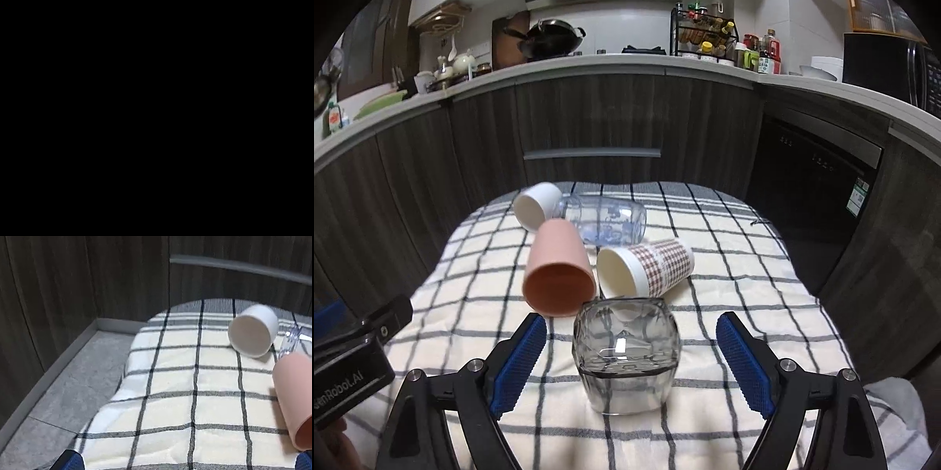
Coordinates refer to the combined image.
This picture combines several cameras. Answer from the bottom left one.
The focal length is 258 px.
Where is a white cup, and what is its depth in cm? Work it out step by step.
Location: (253, 336)
Endpoints: (235, 316), (272, 343)
Size in pixels = sqrt((272 - 235)^2 + (343 - 316)^2) = 46 px
Actual size ≈ 6.5 cm
Depth = focal length * actual size / size in pixels = 258 * 6.5 / 46 = 36.5 cm
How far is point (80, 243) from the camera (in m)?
0.908
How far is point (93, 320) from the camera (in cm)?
120.4
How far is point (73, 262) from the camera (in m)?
0.912
